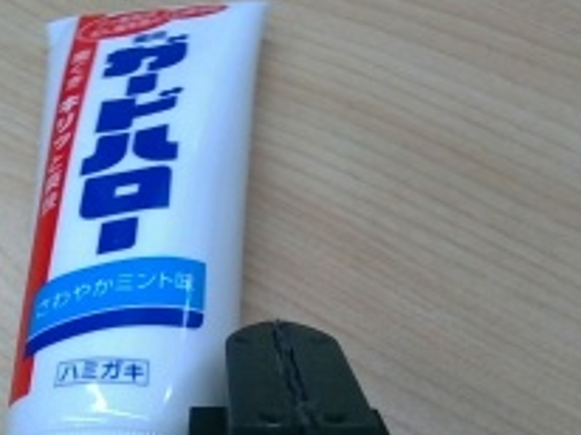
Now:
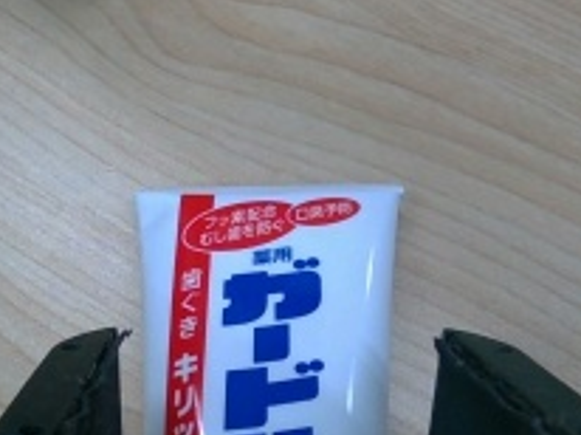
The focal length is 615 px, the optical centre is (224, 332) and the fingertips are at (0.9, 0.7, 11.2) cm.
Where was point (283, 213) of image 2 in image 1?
[162, 14]
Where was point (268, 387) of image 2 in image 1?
[135, 107]
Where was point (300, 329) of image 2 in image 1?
[166, 73]
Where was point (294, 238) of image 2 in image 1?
[169, 26]
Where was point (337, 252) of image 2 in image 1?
[204, 30]
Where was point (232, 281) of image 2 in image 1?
[115, 53]
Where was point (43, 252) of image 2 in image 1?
out of view
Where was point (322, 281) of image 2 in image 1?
[189, 46]
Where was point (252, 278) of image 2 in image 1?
[131, 50]
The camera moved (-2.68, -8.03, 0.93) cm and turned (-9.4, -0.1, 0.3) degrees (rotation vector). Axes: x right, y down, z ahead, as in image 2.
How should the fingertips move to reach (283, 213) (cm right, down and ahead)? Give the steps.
Same point in image 1: (162, 14)
Lens distortion: small
With the camera's turn undone = (162, 14) rotated by (9.4, 0.1, -0.3) degrees = (154, -127)
Disparity in y = -127 - 213 = -340 px
Pixels from centre = -127 - 332 = -459 px
Depth = (focal length * move down - pixels from centre * move ahead) / disparity = (615 * (-8.03) - (-459) * 0.93) / (-340) = (-4938.45 - (-426.87)) / (-340) = -4511.58 / (-340) = 13.3 cm
Right of the camera = (x - centre x) * depth / focal length = (283 - 224) * 13.3 / 615 = 1.3 cm
Down from the camera = (y - centre y) * depth / focal length = (213 - 332) * 13.3 / 615 = -2.6 cm
From the fingertips = (right, down, depth) - fingertips = (1.3, -2.6, 13.3) - (0.9, 0.7, 11.2) = (0.4, -3.3, 2.1) cm
Between the fingers? no
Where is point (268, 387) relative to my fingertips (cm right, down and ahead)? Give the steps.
Same point in image 1: (135, 107)
Lens distortion: small
With the camera's turn undone = (135, 107) rotated by (9.4, 0.1, -0.3) degrees = (128, -15)
Disparity in y = -15 - 387 = -402 px
Pixels from centre = -15 - 332 = -347 px
Depth = (focal length * move down - pixels from centre * move ahead) / disparity = (615 * (-8.03) - (-347) * 0.93) / (-402) = (-4938.45 - (-322.71)) / (-402) = -4615.74 / (-402) = 11.5 cm
Right of the camera = (x - centre x) * depth / focal length = (268 - 224) * 11.5 / 615 = 0.8 cm
Down from the camera = (y - centre y) * depth / focal length = (387 - 332) * 11.5 / 615 = 1.0 cm
From the fingertips = (right, down, depth) - fingertips = (0.8, 1.0, 11.5) - (0.9, 0.7, 11.2) = (-0.1, 0.3, 0.3) cm
Between the fingers? yes
